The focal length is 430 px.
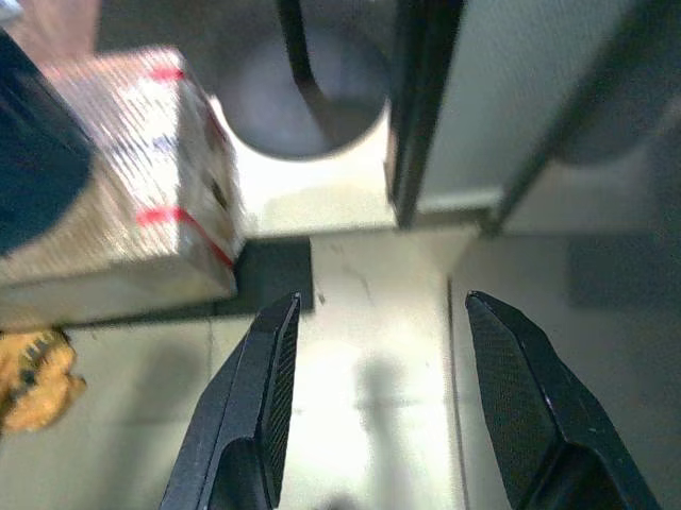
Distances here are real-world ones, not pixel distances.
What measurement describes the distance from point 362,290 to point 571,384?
2.250 ft

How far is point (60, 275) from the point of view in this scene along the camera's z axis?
510mm

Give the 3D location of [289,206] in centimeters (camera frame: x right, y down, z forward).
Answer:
(-9.3, -8.0, 77.7)

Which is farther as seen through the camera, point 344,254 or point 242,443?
point 344,254

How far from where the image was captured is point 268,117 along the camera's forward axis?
0.808 metres

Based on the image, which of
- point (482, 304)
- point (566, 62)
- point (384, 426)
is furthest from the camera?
point (384, 426)

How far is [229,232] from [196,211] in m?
0.127

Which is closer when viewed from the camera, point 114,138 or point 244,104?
point 114,138

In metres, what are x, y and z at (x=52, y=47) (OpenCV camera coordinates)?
(-0.583, -0.412, 0.861)

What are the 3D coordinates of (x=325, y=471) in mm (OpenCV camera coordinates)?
(-26, 357, 692)

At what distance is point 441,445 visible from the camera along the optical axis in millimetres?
696

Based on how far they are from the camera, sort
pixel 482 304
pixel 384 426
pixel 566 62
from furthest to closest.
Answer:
pixel 384 426, pixel 566 62, pixel 482 304

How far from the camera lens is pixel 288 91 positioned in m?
0.830

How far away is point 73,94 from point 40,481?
618mm

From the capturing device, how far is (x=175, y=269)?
0.566 metres

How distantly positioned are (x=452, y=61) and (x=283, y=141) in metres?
0.453

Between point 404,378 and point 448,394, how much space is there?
7.7cm

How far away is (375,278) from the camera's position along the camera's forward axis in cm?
76.4

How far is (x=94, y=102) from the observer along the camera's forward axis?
0.592 metres

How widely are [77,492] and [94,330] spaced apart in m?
0.258

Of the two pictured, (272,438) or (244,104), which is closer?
(272,438)

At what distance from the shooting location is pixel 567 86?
0.428 m

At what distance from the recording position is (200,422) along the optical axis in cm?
7.2
